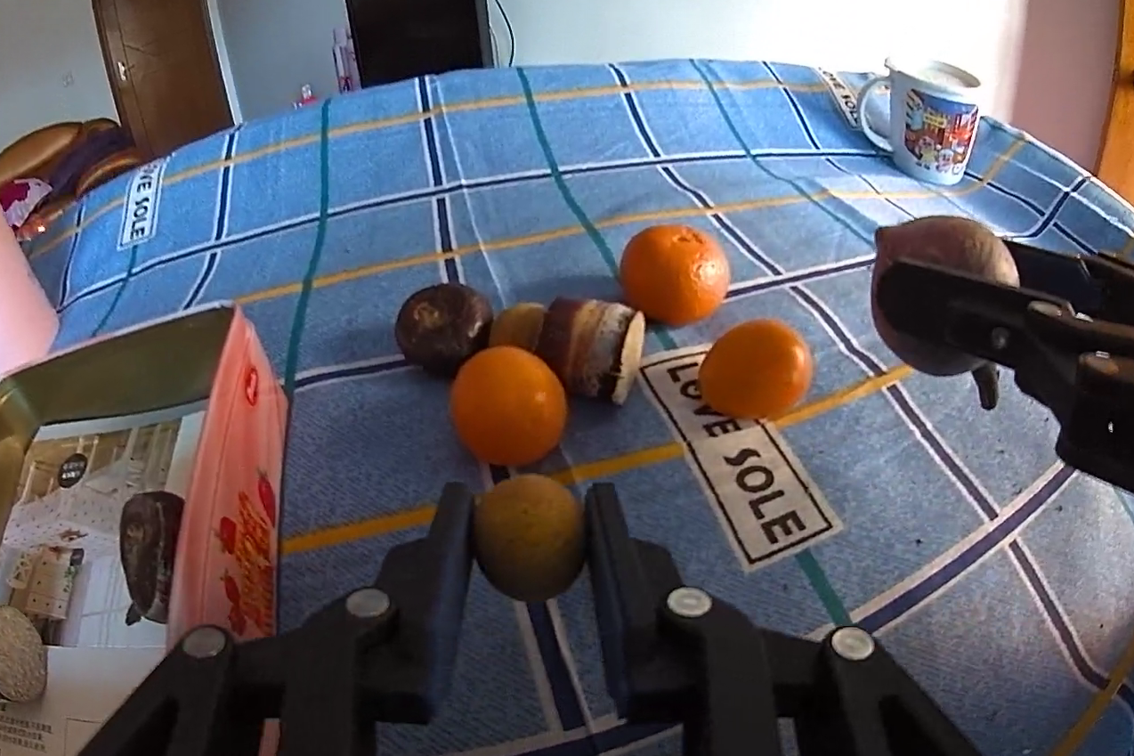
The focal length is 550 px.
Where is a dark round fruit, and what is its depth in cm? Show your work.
Location: (441, 328)
Edge pixels: (406, 360), (477, 291)
Apparent size = √((477 − 406)² + (360 − 291)²) = 99 px
Real size ≈ 3.8 cm
Depth = focal length × real size ÷ apparent size = 550 × 3.8 ÷ 99 = 21.1 cm
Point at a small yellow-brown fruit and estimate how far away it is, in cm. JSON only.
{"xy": [528, 547], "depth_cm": 10.3}
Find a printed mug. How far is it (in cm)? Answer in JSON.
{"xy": [931, 118], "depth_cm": 32.0}
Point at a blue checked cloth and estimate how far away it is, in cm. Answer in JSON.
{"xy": [854, 598], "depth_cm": 12.4}
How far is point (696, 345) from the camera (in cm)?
21.3
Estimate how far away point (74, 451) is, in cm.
18.2
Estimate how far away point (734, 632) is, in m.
0.07
